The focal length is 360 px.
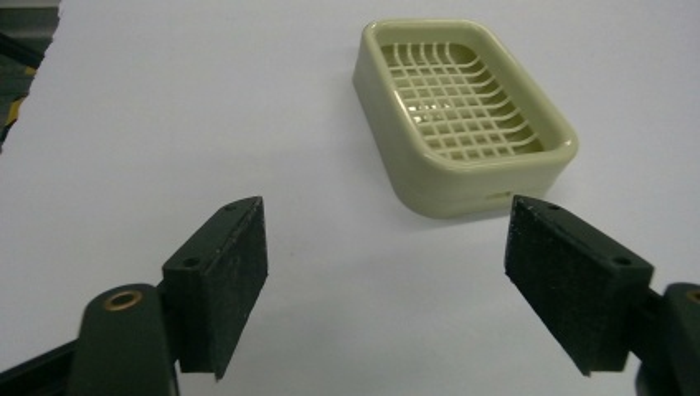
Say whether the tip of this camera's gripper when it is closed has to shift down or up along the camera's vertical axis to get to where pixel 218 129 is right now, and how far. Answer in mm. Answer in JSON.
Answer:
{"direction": "up", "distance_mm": 43}

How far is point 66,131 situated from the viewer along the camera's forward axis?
177 mm

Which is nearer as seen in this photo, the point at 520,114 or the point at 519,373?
the point at 519,373

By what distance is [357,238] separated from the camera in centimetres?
15.9

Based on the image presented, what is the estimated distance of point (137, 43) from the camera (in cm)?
22.5

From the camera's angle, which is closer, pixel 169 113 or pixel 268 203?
pixel 268 203

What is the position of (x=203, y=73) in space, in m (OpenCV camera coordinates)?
(-0.087, -0.075, 0.215)

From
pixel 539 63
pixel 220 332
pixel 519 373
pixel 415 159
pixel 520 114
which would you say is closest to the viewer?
pixel 220 332

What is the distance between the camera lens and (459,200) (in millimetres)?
163

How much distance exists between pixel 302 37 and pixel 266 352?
208mm

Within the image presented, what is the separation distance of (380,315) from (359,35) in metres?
0.204

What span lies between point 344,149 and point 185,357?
0.451ft

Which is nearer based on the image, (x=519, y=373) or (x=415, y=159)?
(x=519, y=373)

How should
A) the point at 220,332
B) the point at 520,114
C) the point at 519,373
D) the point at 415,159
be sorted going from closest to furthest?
1. the point at 220,332
2. the point at 519,373
3. the point at 415,159
4. the point at 520,114

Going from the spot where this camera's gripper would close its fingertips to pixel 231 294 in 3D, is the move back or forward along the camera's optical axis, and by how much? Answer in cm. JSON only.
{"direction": "back", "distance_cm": 3.7}

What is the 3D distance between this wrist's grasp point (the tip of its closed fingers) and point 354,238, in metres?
0.049

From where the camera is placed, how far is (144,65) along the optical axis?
214 millimetres

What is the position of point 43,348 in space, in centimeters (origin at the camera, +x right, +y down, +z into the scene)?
(-10.2, 5.1, 11.9)

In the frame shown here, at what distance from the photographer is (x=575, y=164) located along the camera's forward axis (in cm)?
20.3

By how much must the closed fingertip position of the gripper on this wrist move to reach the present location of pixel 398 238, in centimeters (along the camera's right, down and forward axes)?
(1.2, 1.2, 4.9)

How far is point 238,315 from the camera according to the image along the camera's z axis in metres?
0.079

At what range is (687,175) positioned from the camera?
208mm

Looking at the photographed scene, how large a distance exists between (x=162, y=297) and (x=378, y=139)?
14.3 cm

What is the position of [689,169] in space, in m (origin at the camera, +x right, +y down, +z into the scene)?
(0.203, -0.017, 0.211)

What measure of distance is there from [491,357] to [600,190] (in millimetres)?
120

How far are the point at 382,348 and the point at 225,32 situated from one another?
22.4cm

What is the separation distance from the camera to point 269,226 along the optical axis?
15.8 cm
